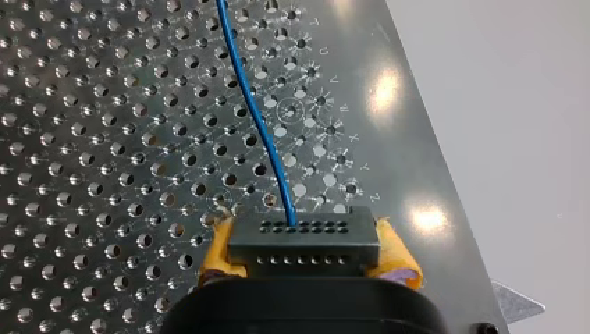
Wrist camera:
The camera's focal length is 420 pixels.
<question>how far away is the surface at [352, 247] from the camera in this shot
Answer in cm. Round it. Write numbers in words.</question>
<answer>eleven centimetres</answer>
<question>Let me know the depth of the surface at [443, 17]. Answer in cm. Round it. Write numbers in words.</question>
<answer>twenty-eight centimetres</answer>
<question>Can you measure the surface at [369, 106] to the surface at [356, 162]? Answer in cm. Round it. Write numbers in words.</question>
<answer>four centimetres</answer>
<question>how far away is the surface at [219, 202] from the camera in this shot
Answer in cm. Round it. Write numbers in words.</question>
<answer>twenty-six centimetres</answer>
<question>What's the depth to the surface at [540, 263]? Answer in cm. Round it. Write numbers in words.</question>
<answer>twenty-seven centimetres</answer>
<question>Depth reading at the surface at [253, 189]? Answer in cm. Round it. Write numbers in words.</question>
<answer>twenty-six centimetres</answer>
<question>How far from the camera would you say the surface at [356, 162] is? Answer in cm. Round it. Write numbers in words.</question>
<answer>twenty-six centimetres</answer>
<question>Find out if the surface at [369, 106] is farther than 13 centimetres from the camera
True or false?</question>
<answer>true</answer>
